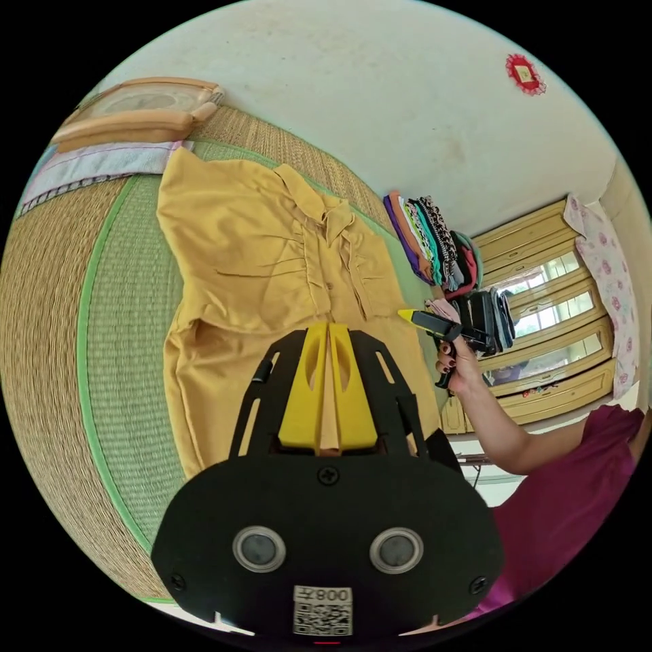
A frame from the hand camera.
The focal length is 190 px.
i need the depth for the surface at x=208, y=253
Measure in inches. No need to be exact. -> 8
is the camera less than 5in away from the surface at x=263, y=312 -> No
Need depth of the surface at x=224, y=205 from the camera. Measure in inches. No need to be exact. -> 9
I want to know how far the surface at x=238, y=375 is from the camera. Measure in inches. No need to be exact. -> 8
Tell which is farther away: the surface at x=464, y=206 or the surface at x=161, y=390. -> surface at x=464, y=206
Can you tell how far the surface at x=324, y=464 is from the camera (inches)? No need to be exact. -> 2
